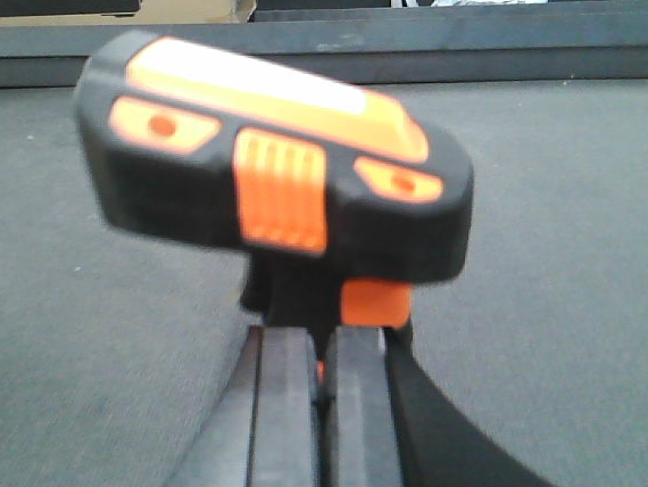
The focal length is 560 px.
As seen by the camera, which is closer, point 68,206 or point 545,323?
point 545,323

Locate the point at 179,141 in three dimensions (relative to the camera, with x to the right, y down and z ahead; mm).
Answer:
(-33, -23, 126)

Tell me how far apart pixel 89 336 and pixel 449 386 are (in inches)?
8.02

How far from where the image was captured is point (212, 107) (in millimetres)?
132

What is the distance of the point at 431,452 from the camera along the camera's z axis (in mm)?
77

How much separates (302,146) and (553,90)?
0.665m

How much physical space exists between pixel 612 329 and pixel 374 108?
0.875ft

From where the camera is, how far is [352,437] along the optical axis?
8.8 cm

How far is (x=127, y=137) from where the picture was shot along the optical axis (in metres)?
0.125

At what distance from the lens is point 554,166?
20.71 inches

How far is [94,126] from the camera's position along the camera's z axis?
0.409ft

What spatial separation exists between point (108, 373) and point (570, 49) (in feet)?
2.140

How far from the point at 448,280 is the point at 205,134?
0.068 metres

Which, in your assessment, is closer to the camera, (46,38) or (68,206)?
(68,206)

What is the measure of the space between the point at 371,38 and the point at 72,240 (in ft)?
1.465

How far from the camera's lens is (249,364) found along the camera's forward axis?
4.07 inches

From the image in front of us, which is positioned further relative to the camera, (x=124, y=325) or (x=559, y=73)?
(x=559, y=73)

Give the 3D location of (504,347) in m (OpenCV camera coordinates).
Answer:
(0.102, 0.059, 0.323)

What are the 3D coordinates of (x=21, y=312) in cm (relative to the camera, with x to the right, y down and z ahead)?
(-18.5, 4.2, 34.7)

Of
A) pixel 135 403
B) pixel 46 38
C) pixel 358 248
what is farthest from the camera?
pixel 46 38

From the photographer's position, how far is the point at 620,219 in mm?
446

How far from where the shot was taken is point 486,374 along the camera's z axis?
30.5 cm

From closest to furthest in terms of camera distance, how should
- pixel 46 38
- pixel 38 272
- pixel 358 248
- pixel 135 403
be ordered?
pixel 358 248, pixel 135 403, pixel 38 272, pixel 46 38
